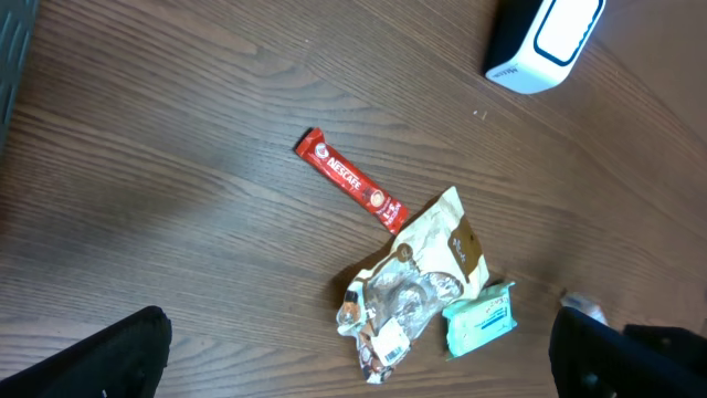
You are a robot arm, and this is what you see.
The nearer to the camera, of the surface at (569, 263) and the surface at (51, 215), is the surface at (51, 215).
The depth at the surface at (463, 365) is 0.512 m.
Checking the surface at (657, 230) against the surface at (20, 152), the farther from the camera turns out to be the surface at (657, 230).
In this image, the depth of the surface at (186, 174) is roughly 0.325 m.
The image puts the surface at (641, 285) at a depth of 0.701 m.
